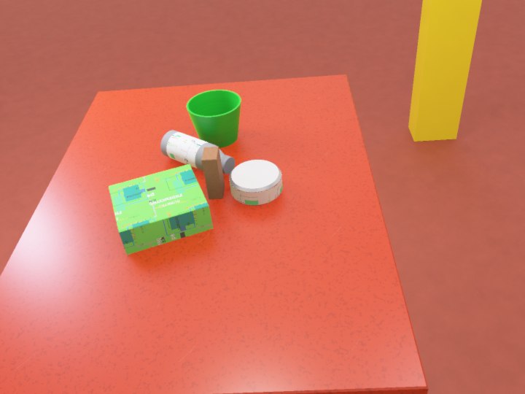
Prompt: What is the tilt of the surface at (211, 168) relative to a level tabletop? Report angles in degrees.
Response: About 90°.

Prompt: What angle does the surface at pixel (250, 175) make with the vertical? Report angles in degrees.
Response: About 90°.

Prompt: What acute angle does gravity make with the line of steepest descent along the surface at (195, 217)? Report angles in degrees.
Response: About 0°.

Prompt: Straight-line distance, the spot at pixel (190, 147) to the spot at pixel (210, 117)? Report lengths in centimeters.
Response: About 7 cm.

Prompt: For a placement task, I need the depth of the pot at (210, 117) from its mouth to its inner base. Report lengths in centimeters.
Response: About 7 cm.

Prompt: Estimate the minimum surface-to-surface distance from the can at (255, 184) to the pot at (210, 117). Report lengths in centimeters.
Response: About 10 cm.

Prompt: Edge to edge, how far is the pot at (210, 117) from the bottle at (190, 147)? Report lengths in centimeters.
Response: About 2 cm.

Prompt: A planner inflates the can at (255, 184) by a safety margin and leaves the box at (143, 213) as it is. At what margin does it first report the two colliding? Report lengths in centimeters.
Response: About 5 cm.

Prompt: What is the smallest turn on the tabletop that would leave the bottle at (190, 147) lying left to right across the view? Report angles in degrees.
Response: About 36°.

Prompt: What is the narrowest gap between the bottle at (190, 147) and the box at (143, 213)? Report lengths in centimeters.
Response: About 3 cm.

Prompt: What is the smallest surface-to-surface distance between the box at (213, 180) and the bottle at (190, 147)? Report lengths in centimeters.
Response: About 1 cm.

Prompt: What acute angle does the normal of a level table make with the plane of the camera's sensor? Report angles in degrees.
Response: About 39°.

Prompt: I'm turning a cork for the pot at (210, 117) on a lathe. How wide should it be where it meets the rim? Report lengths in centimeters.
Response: About 9 cm.

